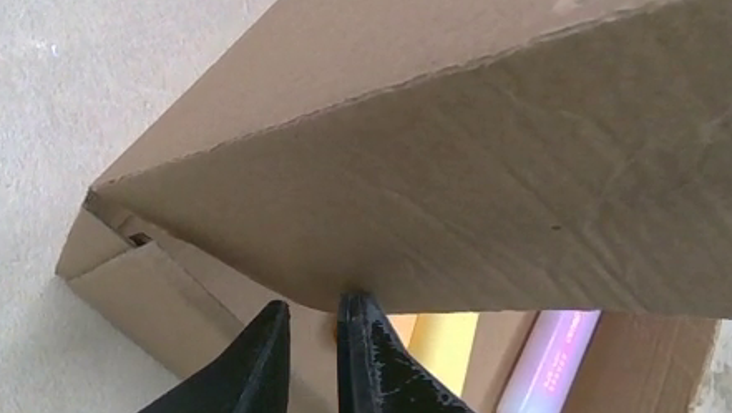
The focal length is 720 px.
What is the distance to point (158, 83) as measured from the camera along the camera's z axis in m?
0.226

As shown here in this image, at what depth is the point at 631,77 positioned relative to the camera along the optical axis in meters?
0.072

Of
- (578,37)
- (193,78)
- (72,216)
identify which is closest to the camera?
(578,37)

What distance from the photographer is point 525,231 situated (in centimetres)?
9.9

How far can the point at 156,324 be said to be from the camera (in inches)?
7.14

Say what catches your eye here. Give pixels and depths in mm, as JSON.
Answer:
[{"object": "overhanging lid", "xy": [643, 118], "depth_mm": 75}]

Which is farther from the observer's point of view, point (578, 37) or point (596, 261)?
point (596, 261)

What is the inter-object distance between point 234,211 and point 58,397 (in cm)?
9.9

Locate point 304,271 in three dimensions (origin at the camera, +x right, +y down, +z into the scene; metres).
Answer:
(-0.012, 0.012, 0.137)

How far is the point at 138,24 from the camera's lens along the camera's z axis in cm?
22.7

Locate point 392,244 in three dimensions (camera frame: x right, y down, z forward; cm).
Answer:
(0.4, 0.6, 11.6)

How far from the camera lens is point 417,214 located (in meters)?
0.106

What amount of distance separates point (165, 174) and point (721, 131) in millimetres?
88

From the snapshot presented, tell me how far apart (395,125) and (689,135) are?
3.4cm

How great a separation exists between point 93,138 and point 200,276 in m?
0.085

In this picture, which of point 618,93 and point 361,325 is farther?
point 361,325

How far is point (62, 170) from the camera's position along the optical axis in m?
0.203

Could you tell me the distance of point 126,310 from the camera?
185 millimetres
